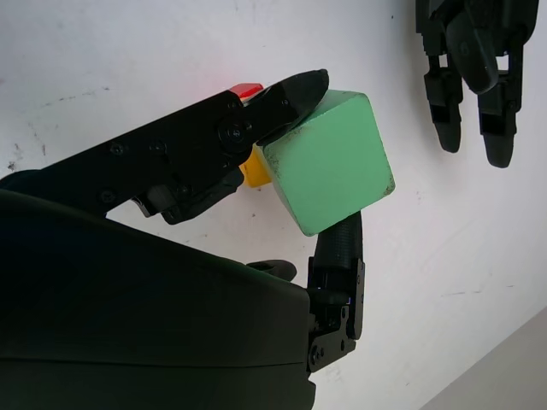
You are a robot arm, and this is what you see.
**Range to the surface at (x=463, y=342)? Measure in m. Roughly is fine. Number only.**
0.55

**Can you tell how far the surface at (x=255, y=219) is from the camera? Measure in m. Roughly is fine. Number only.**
0.32

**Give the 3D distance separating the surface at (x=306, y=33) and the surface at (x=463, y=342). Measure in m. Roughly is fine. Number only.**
0.54

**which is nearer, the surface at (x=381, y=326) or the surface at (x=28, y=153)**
surface at (x=28, y=153)

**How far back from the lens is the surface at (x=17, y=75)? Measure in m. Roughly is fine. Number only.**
0.21

